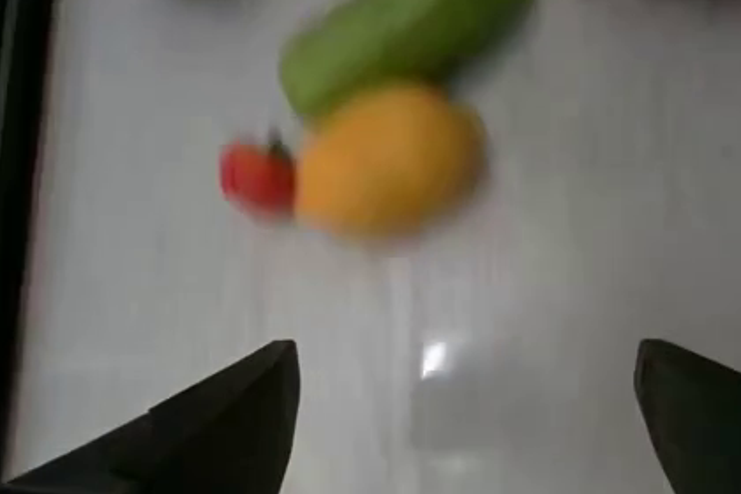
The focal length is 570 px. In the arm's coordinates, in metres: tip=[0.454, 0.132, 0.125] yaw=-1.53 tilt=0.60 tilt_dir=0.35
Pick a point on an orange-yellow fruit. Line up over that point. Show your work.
Orange-yellow fruit: pixel (387, 157)
Where the gripper would land: (506, 383)
Error right in the picture ~ -0.035 m
Error up in the picture ~ 0.076 m
Picture right, in the arm's axes = (cos(yaw), sin(yaw)) = (cos(-1.53), sin(-1.53)) = (0.041, -0.999)
Picture up, in the arm's axes = (-sin(yaw), cos(yaw)) = (0.999, 0.041)
Move = error right * picture right + error up * picture up = -0.035 * (0.041, -0.999) + 0.076 * (0.999, 0.041) = (0.074, 0.038) m
Target = tip + move = (0.454, 0.132) + (0.074, 0.038) = (0.528, 0.170) m
Distance to move = sqrt(0.074**2 + 0.038**2) = 0.083 m
Lined up before moving (within 0.02 m)? 0.083 >= 0.02, so no
